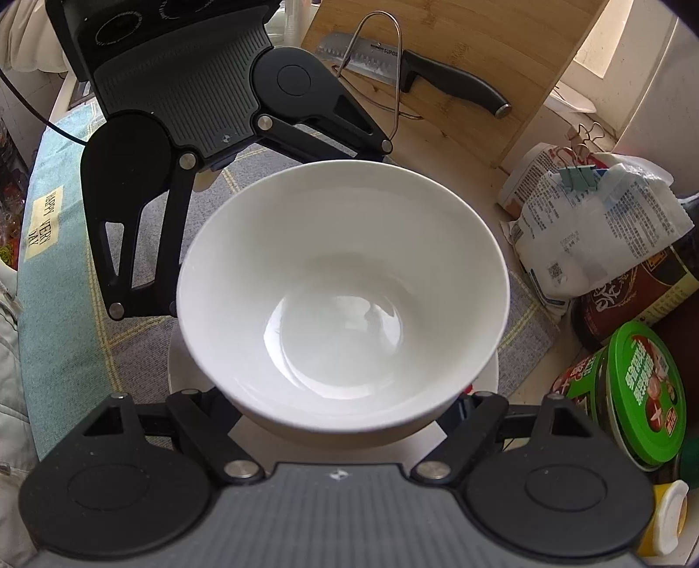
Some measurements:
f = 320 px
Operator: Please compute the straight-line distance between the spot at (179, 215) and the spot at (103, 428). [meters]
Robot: 0.090m
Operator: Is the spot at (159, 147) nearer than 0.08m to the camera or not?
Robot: No
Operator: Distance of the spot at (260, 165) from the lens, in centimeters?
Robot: 30.7cm
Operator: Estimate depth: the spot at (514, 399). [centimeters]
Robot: 20.5cm
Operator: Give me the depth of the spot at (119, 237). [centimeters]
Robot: 24.9cm
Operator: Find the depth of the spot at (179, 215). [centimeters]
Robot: 12.3cm
